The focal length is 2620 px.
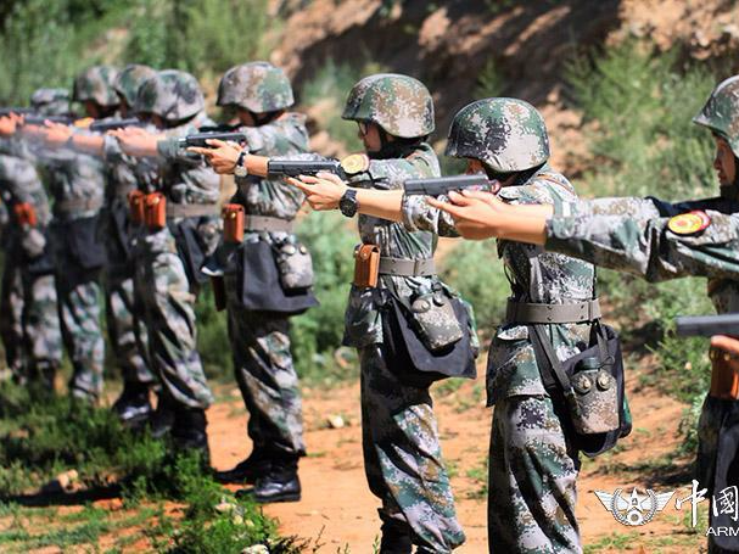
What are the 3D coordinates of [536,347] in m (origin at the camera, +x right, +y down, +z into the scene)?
(0.62, 0.26, 9.73)

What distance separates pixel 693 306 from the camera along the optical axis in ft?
55.6

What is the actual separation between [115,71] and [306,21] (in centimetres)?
1419

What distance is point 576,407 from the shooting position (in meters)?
9.58

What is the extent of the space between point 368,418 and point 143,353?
6227mm

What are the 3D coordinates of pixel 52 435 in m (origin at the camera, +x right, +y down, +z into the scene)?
(-2.17, 1.09, 18.05)

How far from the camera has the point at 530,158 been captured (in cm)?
994

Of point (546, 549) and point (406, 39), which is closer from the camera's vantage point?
point (546, 549)

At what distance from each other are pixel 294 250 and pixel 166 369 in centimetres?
187

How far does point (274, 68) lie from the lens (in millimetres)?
14872

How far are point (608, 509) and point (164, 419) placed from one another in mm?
5462

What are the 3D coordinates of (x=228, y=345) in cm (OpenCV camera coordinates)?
(-121, 59, 2257)

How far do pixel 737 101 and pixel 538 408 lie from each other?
183 centimetres

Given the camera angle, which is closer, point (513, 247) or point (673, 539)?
point (513, 247)

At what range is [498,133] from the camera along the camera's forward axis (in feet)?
32.6

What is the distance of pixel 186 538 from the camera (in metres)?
12.8

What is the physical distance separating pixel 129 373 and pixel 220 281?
12.0ft

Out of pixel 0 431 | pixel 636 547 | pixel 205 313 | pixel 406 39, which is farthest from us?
pixel 406 39

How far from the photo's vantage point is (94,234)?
65.7 feet

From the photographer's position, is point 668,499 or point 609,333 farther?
point 668,499

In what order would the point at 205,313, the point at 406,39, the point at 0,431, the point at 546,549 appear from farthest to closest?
the point at 406,39
the point at 205,313
the point at 0,431
the point at 546,549

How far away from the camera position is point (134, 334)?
17982 millimetres

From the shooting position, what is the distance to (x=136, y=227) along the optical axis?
16.9 meters
